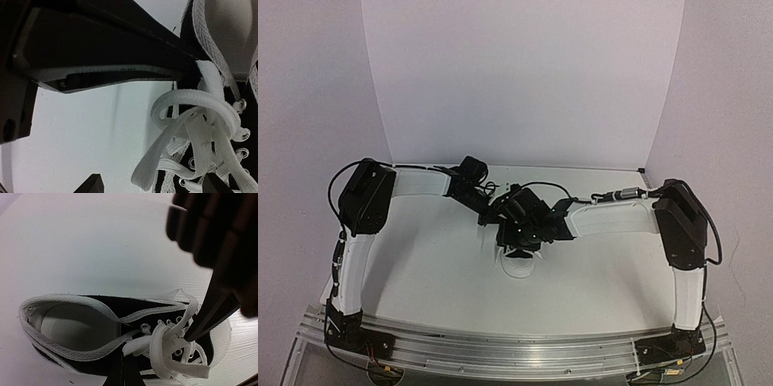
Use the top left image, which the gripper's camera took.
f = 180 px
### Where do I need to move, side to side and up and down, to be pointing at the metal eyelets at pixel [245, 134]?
Needs 4.7 cm to the right and 3.2 cm up to point at the metal eyelets at pixel [245, 134].

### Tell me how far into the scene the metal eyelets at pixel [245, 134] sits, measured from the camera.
That's 8.2 cm.

